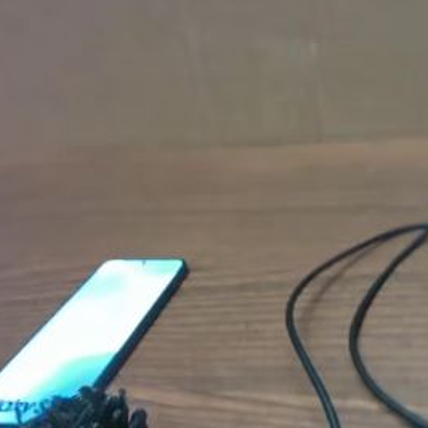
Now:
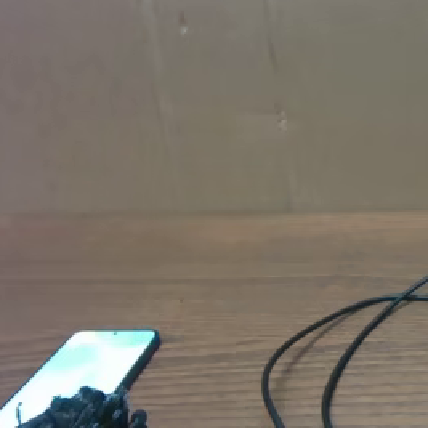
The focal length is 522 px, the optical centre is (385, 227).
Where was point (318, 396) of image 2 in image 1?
[345, 327]
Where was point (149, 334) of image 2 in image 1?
[177, 263]
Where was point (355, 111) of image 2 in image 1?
[387, 27]
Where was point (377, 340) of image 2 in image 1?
[409, 270]
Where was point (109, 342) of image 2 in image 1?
[138, 271]
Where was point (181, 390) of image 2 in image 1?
[209, 319]
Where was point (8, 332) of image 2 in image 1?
[44, 262]
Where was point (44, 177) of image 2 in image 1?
[75, 109]
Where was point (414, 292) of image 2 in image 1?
out of view
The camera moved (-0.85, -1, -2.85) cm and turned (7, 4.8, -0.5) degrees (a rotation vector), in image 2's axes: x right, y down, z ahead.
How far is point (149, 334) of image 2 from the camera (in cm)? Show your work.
Same point in image 1: (177, 263)
Lens distortion: small
Corrected for the turn = (177, 263) rotated by (-7, -4.8, 0.5) degrees = (120, 329)
Shift in x = 120 - 149 = -29 px
Pixels from centre = 120 - 385 = -265 px
Depth = (focal length * move right - pixels from centre * move ahead) / shift = (522 * (-0.85) - (-265) * (-2.85)) / (-29) = (-443.7 - 755.25) / (-29) = -1198.95 / (-29) = 41.3 cm
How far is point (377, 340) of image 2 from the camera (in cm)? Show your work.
Same point in image 1: (409, 270)
Lens distortion: small
Corrected for the turn = (409, 270) rotated by (-7, -4.8, 0.5) degrees = (365, 335)
Shift in x = 365 - 377 = -12 px
Pixels from centre = 365 - 385 = -20 px
Depth = (focal length * move right - pixels from centre * move ahead) / shift = (522 * (-0.85) - (-20) * (-2.85)) / (-12) = (-443.7 - 57) / (-12) = -500.7 / (-12) = 41.7 cm
